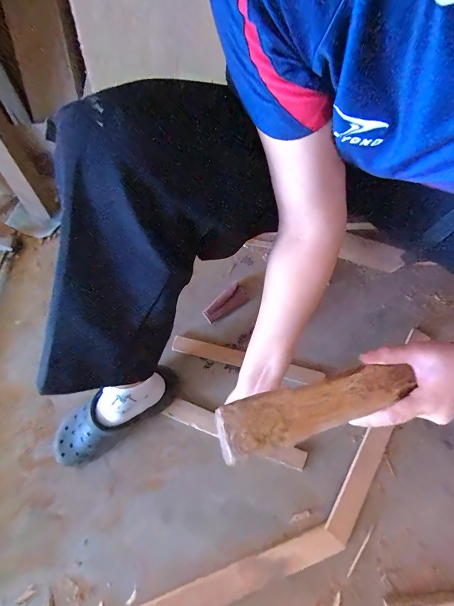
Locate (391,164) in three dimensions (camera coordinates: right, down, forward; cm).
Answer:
(15.3, -12.8, 25.6)

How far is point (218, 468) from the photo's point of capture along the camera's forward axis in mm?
524

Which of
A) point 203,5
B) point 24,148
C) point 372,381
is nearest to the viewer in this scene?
point 372,381

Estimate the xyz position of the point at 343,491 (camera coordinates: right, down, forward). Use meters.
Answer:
(0.214, 0.344, 0.504)

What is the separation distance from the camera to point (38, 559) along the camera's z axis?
483 millimetres

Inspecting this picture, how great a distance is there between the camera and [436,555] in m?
0.485

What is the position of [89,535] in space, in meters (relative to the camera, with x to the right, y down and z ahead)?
(-0.245, 0.415, 0.493)

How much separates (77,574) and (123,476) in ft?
0.544

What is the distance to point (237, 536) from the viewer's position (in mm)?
489

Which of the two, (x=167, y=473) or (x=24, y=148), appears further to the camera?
(x=24, y=148)

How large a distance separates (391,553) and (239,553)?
0.888 ft

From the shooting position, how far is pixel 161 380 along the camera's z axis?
1.662 feet

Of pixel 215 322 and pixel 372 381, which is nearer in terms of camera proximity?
pixel 372 381

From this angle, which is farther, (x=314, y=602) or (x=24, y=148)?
(x=24, y=148)

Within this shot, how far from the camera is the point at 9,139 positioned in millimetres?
530

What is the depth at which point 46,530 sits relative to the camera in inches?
19.56

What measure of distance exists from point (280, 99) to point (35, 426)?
0.681m

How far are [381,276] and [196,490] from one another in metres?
0.590

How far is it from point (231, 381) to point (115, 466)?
0.269 metres

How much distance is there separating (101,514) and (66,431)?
163 millimetres

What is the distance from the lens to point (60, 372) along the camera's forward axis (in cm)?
33.0

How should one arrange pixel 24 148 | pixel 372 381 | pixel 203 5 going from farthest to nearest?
1. pixel 24 148
2. pixel 203 5
3. pixel 372 381

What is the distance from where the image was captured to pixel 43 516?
504mm
